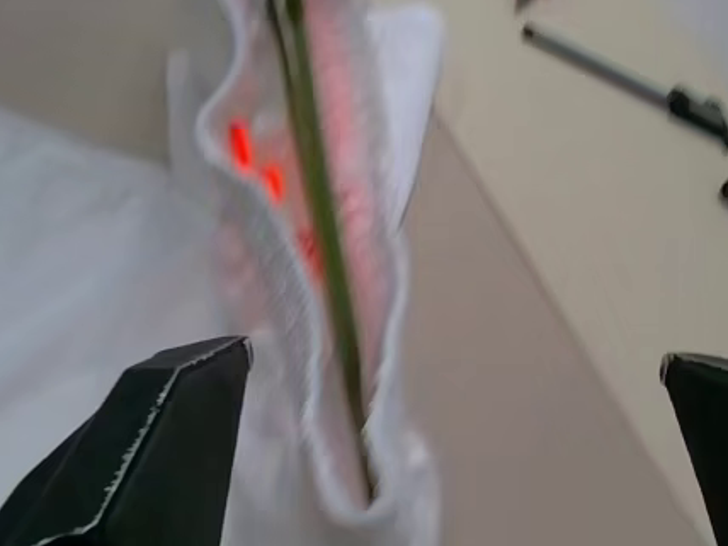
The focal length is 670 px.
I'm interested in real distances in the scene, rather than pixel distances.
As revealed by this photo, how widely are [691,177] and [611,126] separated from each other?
3.11 inches

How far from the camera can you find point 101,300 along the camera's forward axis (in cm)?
31.1

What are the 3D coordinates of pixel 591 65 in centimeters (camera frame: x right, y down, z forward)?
(18.8, -17.2, 55.3)

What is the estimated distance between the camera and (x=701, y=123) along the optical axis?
55.4cm

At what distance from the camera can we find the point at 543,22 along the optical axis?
56.0cm

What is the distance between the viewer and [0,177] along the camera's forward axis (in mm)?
322

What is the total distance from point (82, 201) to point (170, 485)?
289 mm

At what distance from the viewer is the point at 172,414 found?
7.2 centimetres

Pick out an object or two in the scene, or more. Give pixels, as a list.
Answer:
- wire (310, 165)

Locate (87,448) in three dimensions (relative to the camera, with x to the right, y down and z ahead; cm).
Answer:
(-2.7, 1.7, 6.6)

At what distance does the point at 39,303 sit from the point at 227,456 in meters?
0.246

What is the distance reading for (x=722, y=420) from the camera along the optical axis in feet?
0.271

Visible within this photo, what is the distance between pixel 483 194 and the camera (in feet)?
1.478

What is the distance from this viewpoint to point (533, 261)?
420 mm

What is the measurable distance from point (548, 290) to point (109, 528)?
385 mm
